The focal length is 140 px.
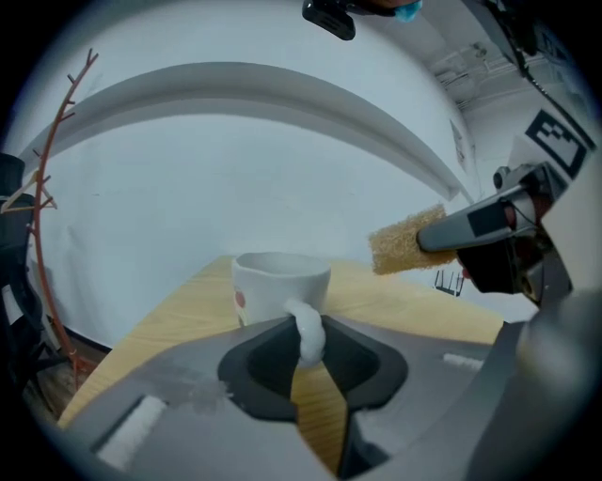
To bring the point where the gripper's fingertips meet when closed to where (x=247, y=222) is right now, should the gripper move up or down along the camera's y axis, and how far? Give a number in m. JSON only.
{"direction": "up", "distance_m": 0.133}

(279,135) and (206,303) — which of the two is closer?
(206,303)

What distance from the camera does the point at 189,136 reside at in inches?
14.89

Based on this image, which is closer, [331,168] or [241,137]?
[241,137]

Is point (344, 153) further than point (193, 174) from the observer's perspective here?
Yes

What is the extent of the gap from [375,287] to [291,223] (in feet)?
1.274

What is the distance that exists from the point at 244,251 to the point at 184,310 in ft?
1.235

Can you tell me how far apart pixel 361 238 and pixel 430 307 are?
523 mm

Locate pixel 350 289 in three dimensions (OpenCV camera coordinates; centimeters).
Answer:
(10.5, 10.5, 30.2)

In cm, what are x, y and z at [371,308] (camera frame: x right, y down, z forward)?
(11.7, 11.4, 22.1)

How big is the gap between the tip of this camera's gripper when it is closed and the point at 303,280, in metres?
0.025

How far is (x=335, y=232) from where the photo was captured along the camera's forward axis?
25.54 inches

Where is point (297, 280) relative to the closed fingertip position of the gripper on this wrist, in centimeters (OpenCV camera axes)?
(-1.3, -2.3, 0.1)

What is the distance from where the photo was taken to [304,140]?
531 millimetres

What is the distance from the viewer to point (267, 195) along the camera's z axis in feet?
1.714

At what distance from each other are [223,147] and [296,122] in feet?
1.068

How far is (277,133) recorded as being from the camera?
0.490 metres

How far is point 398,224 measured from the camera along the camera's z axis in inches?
5.14

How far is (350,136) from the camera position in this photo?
1.954 ft

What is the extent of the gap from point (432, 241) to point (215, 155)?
64.0 cm

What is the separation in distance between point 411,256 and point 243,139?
2.068ft

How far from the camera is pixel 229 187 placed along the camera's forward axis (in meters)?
0.469

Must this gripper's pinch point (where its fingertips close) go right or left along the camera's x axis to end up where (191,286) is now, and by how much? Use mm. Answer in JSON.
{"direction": "left", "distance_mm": 225}

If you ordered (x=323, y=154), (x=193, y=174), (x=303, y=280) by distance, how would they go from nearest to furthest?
(x=303, y=280) → (x=193, y=174) → (x=323, y=154)

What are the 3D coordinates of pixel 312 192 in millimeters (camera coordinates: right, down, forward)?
(39, -217, 581)

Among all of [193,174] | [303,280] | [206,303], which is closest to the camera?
[303,280]

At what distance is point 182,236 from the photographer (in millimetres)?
433
